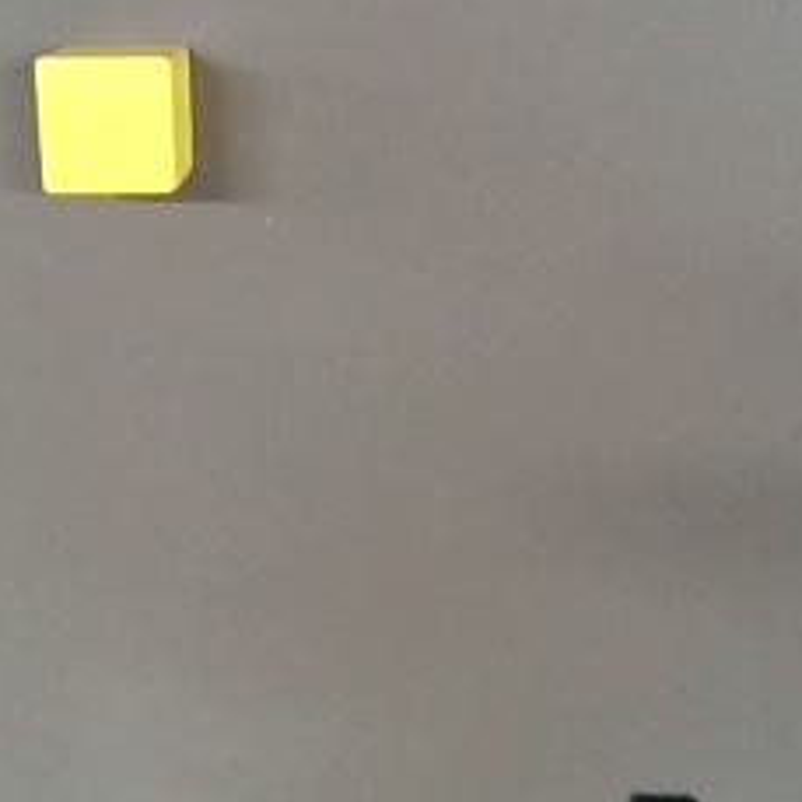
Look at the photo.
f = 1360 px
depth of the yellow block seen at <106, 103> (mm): 488
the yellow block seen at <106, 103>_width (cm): 5.4
